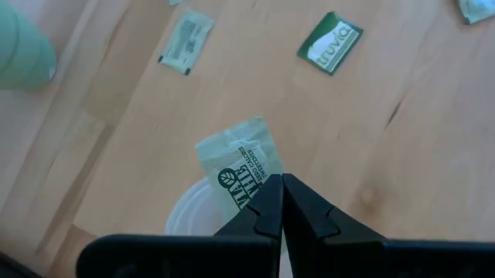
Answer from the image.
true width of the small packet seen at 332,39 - 3.9 centimetres
